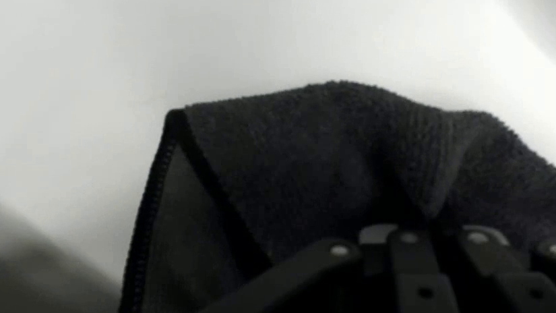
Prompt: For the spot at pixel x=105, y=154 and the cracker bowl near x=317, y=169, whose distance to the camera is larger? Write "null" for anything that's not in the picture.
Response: null

Prompt: how far away is the cloth near x=304, y=167 from the camera in this shot
Report lengths in cm. Leave out the unit. Write "null" for anything that's not in the picture.
Response: 15.4

